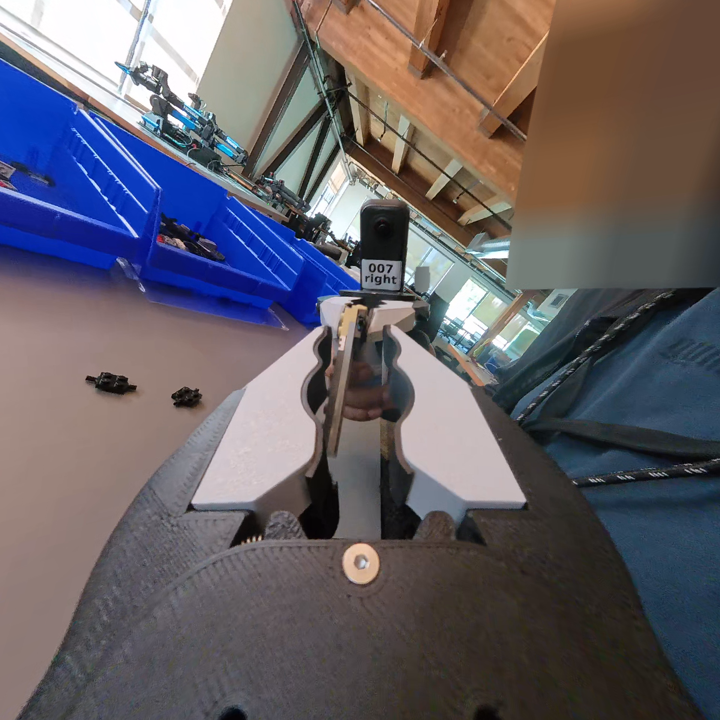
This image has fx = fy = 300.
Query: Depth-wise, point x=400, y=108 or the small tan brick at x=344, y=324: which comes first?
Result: the small tan brick at x=344, y=324
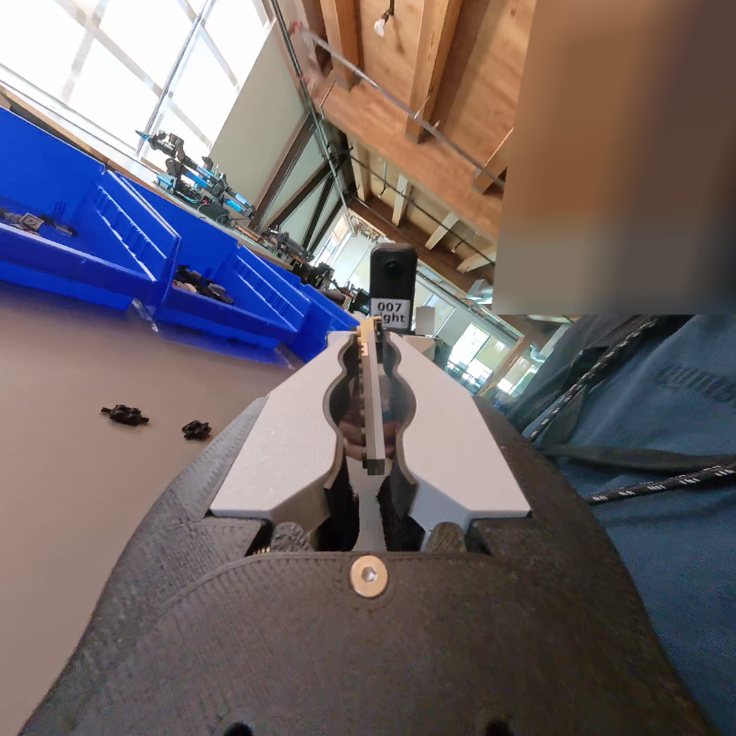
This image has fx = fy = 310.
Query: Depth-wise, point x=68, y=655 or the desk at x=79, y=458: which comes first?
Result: point x=68, y=655
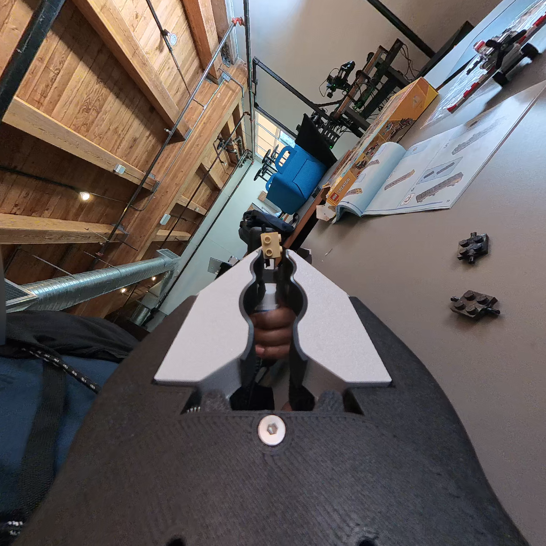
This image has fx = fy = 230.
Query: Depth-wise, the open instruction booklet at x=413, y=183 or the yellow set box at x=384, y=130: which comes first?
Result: the open instruction booklet
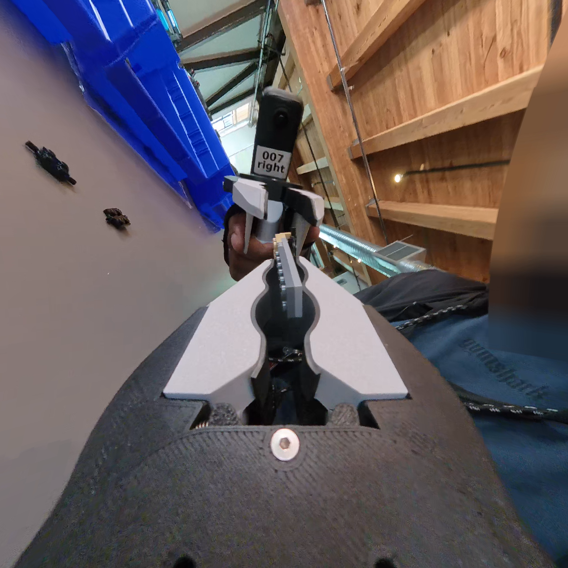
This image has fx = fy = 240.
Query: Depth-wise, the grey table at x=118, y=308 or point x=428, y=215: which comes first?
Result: the grey table at x=118, y=308
